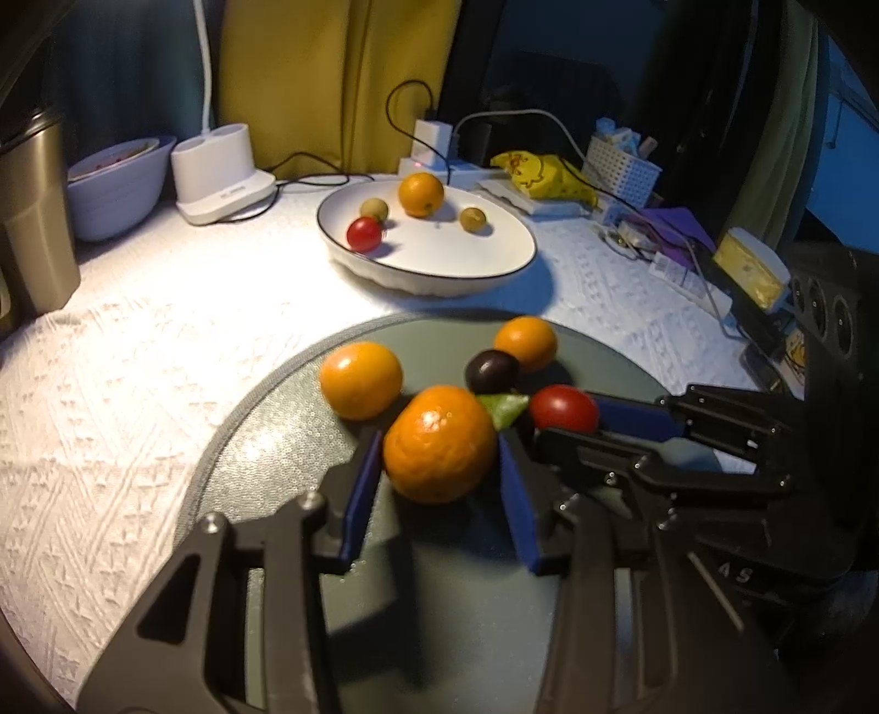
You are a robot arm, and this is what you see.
width of the mandarin at pixel (440, 442) (cm):
3.7
viewer distance to the mandarin at pixel (440, 442) (cm):
10.4
